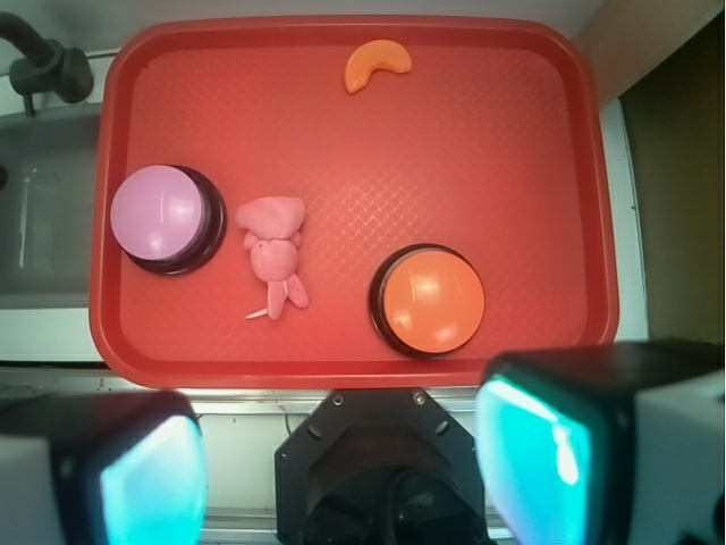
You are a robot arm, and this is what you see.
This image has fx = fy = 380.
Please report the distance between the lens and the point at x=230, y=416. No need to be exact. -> approximately 29 cm
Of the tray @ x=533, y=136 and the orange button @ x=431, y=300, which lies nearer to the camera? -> the orange button
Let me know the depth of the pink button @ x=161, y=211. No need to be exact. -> approximately 27 cm
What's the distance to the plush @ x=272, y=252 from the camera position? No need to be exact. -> approximately 27 cm
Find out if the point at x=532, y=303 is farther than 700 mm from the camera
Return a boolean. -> false
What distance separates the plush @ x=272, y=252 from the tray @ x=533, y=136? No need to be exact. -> approximately 24 cm
